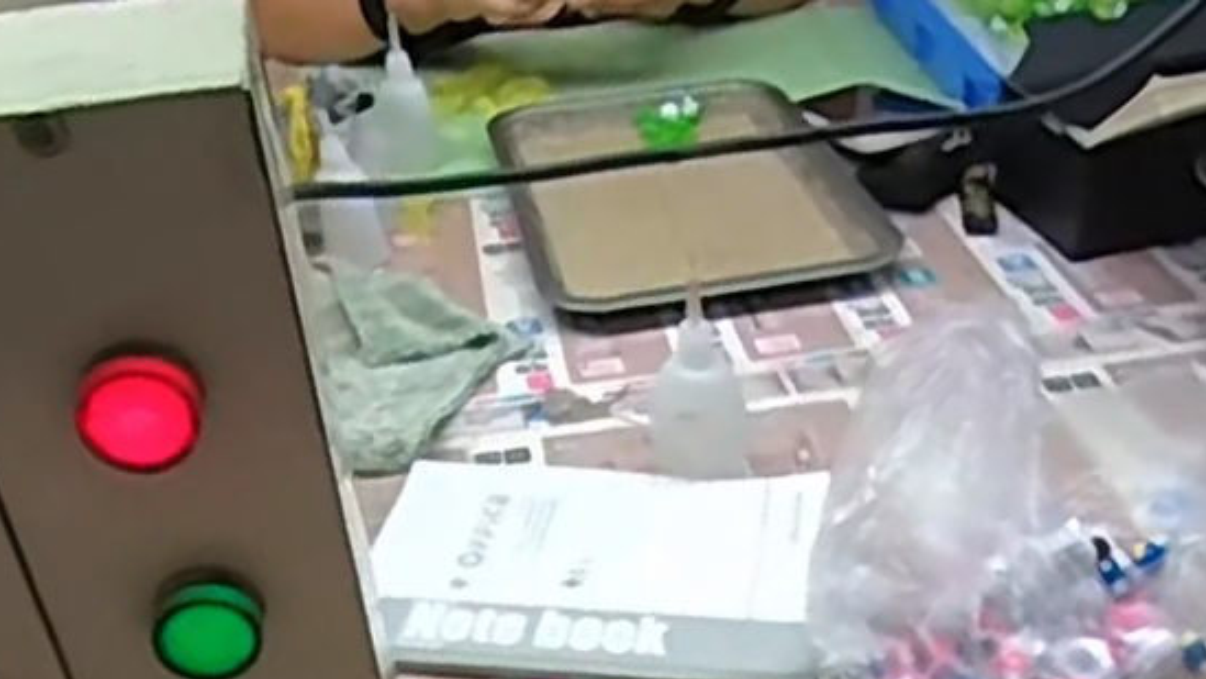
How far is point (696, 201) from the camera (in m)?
0.899
